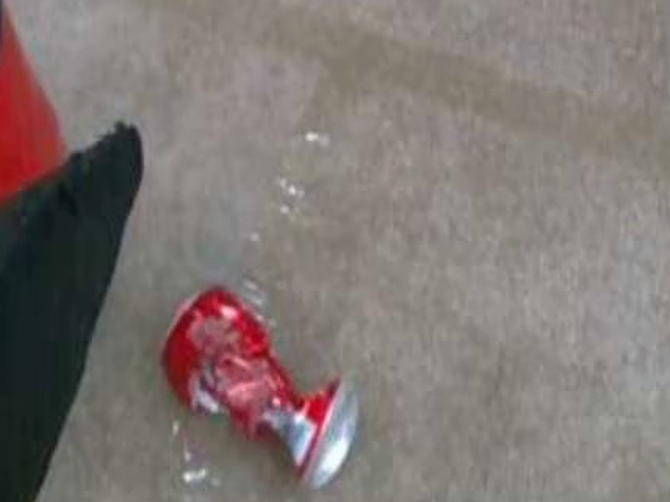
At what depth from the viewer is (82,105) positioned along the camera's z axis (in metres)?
0.630

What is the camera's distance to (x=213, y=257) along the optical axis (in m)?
0.549

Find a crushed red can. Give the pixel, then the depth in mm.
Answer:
(255, 385), 455 mm

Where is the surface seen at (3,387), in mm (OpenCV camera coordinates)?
(-36, 11, 87)

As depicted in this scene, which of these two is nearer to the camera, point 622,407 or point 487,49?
point 622,407

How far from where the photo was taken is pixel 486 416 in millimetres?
478

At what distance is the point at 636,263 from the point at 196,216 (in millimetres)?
316

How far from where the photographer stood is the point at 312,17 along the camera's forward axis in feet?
2.177

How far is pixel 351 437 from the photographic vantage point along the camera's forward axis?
479 millimetres

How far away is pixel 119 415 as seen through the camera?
1.629 ft

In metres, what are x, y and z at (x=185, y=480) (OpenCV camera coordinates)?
(-0.088, 0.102, 0.474)

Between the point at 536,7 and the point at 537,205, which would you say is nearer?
the point at 537,205

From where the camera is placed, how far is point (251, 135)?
1.973 feet

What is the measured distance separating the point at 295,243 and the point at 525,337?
0.550 feet

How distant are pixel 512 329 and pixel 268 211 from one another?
18.7 centimetres

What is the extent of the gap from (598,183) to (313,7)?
27.4 centimetres

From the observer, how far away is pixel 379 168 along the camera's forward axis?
22.74 inches
